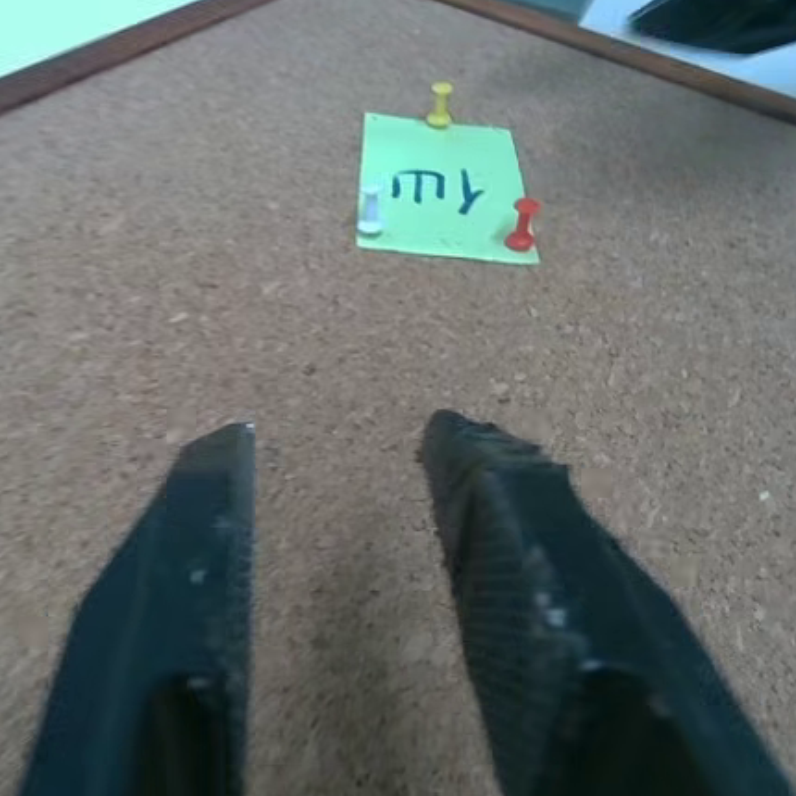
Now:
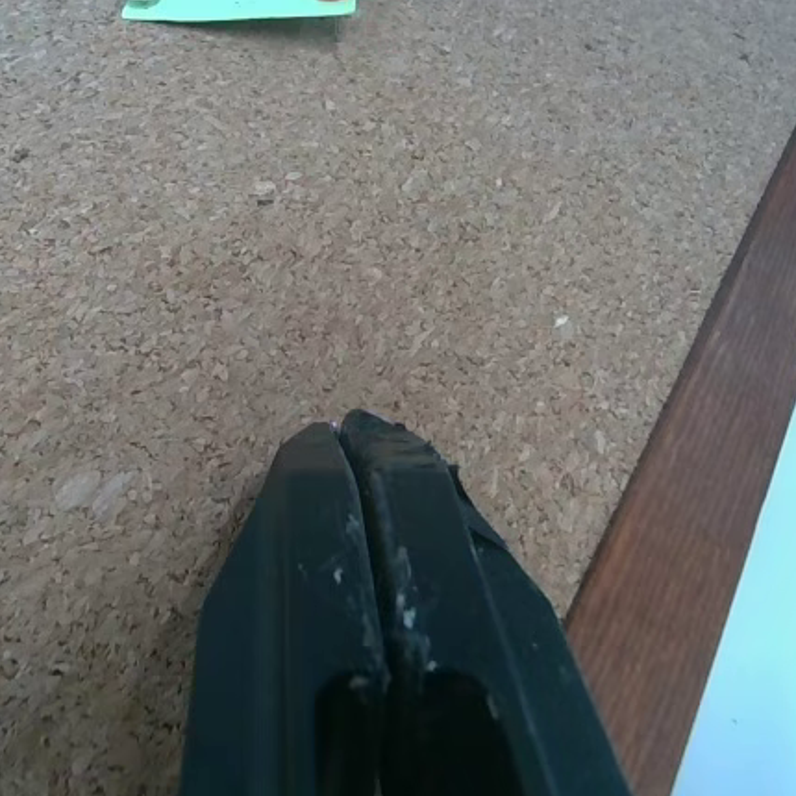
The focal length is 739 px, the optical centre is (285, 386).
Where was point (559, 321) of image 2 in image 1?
[762, 496]
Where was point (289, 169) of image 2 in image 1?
[515, 371]
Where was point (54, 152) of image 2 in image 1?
[333, 364]
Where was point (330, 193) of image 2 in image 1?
[552, 390]
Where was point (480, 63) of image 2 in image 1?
[645, 266]
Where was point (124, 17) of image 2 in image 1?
[359, 246]
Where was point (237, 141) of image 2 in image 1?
[469, 348]
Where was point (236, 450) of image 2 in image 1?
hidden
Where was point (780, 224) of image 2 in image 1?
out of view
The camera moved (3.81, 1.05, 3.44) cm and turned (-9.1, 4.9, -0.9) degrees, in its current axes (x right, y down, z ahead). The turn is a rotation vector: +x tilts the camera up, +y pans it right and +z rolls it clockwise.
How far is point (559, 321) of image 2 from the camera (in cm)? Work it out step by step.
Same point in image 1: (762, 496)
Lens distortion: small
Without the rotation = (762, 496) rotated by (9.1, -4.9, 0.9) degrees = (671, 382)
Disparity in x = 671 - 559 = 112 px
Pixels from centre = 671 - 285 = 386 px
Depth = (focal length * move right - pixels from centre * move ahead) / disparity = (739 * 3.81 - 386 * 3.44) / 112 = (2815.59 - 1327.84) / 112 = 1487.75 / 112 = 13.3 cm
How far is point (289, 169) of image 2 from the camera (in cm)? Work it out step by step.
Same point in image 1: (515, 371)
Lens distortion: small
Without the rotation = (515, 371) rotated by (9.1, -4.9, 0.9) degrees = (451, 257)
Disparity in x = 451 - 289 = 162 px
Pixels from centre = 451 - 285 = 166 px
Depth = (focal length * move right - pixels from centre * move ahead) / disparity = (739 * 3.81 - 166 * 3.44) / 162 = (2815.59 - 571.04) / 162 = 2244.55 / 162 = 13.9 cm
